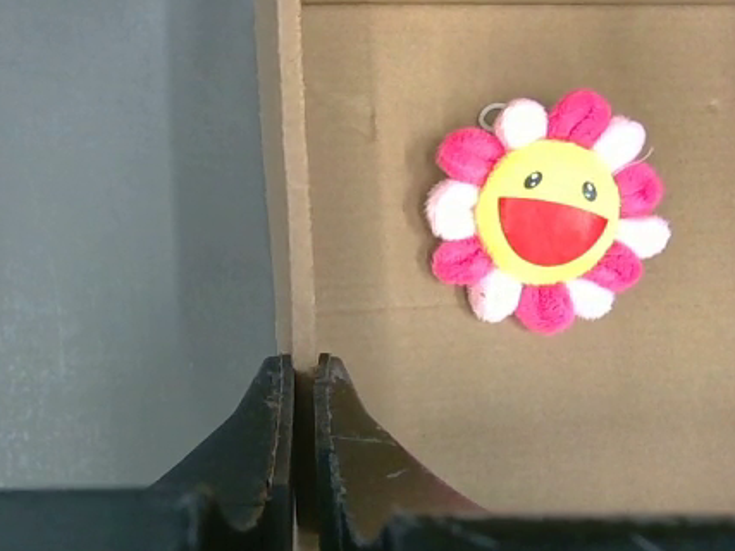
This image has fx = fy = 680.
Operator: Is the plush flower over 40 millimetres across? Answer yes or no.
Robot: Yes.
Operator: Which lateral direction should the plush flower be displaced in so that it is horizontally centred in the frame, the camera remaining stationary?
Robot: left
